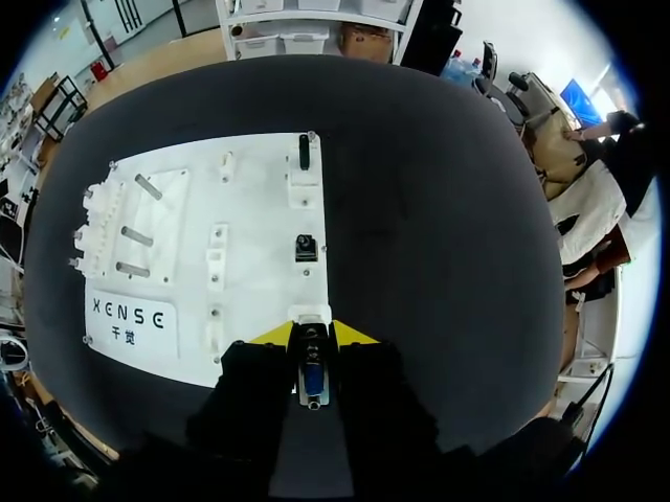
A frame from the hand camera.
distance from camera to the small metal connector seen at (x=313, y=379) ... 92 mm
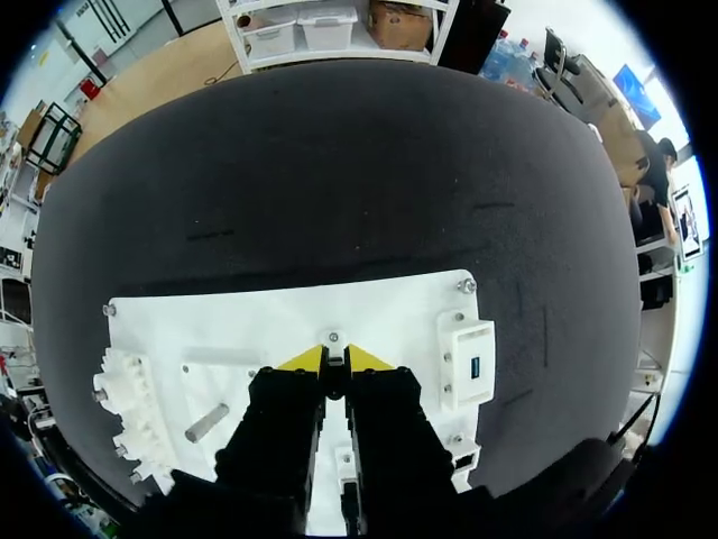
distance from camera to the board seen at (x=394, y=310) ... 134 mm
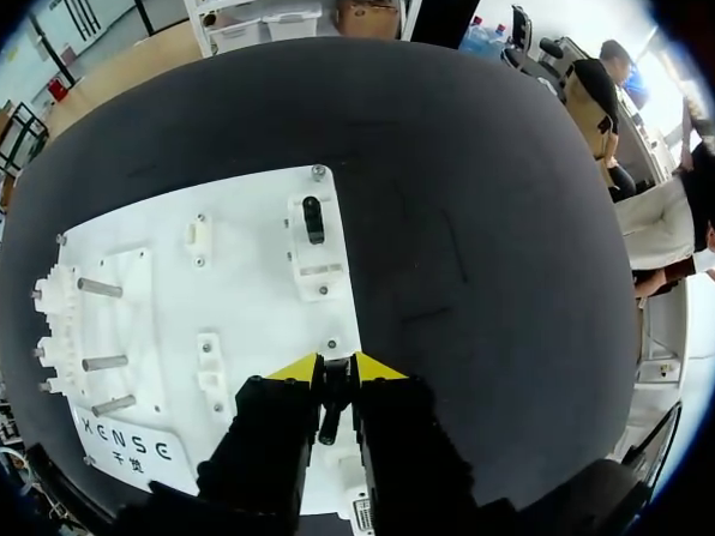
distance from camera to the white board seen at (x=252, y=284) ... 146 mm
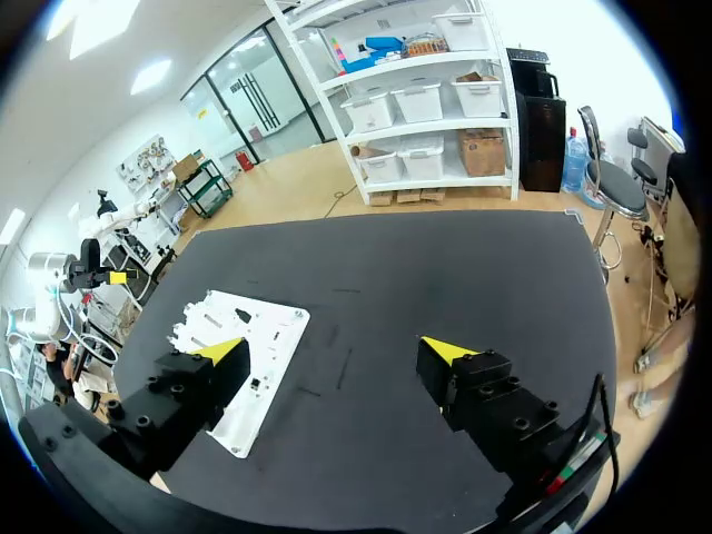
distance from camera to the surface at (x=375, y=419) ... 222 mm
